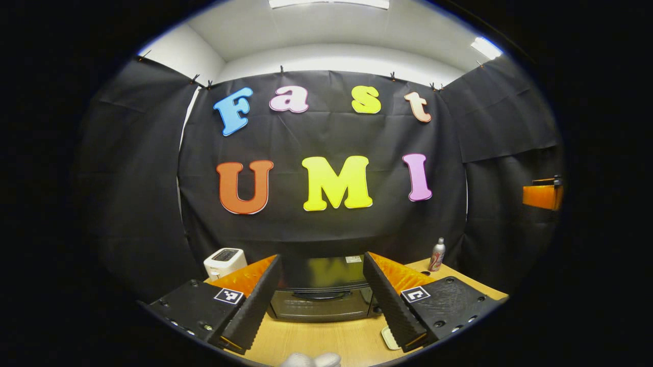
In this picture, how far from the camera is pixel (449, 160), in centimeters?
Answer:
86.0 cm from the camera.
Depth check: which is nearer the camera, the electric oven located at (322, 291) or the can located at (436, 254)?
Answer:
Should be the electric oven.
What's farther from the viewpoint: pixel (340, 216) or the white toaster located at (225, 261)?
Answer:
It's pixel (340, 216).
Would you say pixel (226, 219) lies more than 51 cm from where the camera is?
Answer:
yes
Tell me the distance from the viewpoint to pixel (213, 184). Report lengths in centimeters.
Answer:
I'd estimate 76.3 cm.
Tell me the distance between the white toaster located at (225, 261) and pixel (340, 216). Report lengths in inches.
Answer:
It's about 23.5 in.
